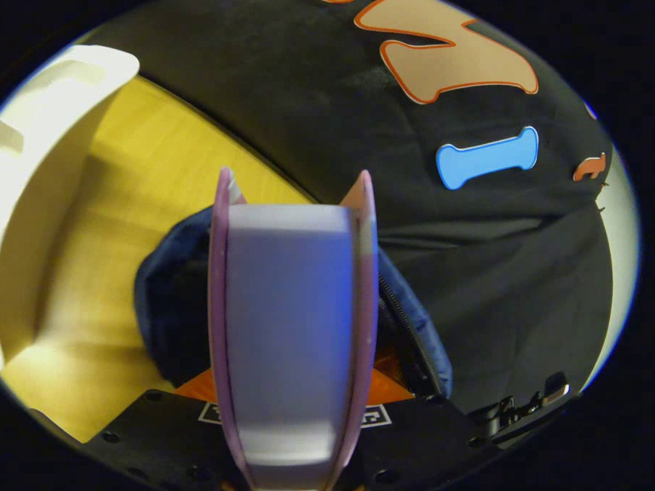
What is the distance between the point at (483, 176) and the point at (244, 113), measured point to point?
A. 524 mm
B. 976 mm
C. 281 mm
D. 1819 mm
A. 524 mm
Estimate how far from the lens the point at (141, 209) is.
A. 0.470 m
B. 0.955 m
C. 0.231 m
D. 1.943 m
C. 0.231 m
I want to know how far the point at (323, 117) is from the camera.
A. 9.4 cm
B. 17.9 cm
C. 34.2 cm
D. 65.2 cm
C. 34.2 cm
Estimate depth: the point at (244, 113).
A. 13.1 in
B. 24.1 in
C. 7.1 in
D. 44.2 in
A. 13.1 in
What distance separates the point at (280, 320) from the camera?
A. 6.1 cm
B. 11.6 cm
A. 6.1 cm
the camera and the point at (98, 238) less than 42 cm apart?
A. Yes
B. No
A. Yes
